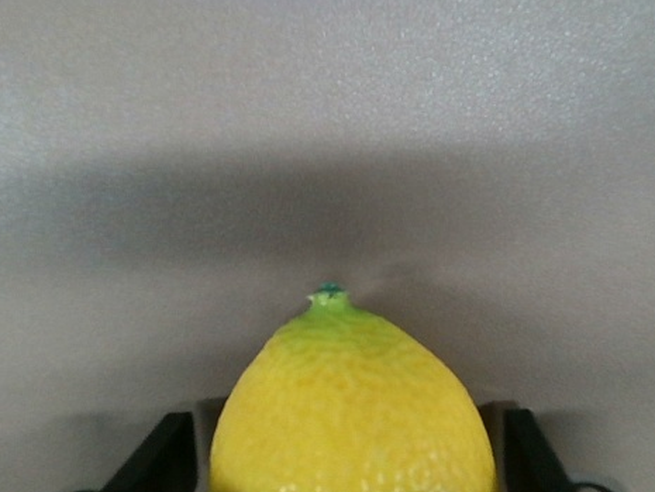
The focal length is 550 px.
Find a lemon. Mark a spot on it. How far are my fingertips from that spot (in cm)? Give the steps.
Where the fingertips would meet: pixel (350, 420), depth ~ 16.4 cm
Lemon: pixel (352, 453), depth ~ 9.8 cm
Ahead = object depth - fingertip depth = 9.8 - 16.4 = -6.6 cm
Right of the fingertips ~ 0.5 cm
Down from the fingertips ~ -1.8 cm
Distance = sqrt(ahead**2 + right**2 + down**2) = sqrt((-6.6)**2 + 0.5**2 + (-1.8)**2) = 6.9 cm
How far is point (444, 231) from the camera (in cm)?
14.2
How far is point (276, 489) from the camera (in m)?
0.10
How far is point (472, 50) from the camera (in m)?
0.13
